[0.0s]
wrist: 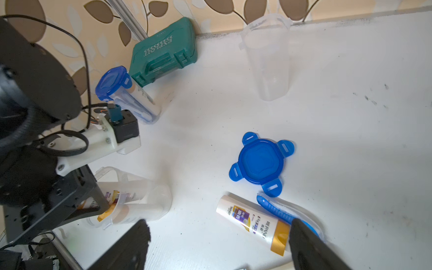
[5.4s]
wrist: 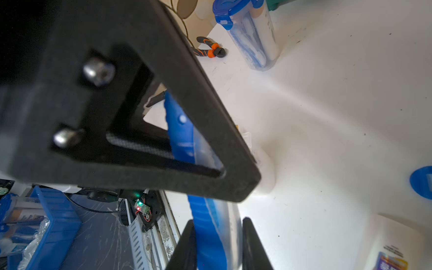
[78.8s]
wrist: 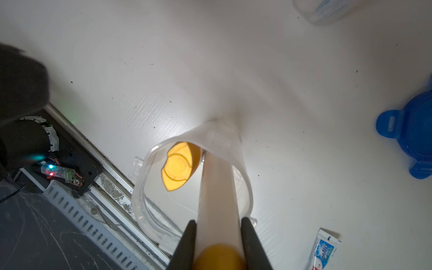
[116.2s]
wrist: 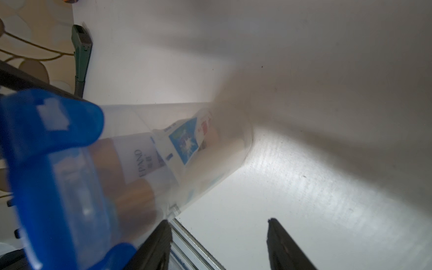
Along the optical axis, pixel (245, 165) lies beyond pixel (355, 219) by 47 millimetres.
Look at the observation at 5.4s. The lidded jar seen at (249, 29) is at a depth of 286 millimetres.
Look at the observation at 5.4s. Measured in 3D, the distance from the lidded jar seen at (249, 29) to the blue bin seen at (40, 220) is 852 millimetres.
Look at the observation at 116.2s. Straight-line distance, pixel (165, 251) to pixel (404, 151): 150 millimetres.
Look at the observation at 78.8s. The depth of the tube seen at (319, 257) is 256 millimetres.
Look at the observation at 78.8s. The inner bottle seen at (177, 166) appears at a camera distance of 130 millimetres.
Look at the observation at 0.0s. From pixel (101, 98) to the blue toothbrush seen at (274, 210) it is 428 millimetres.
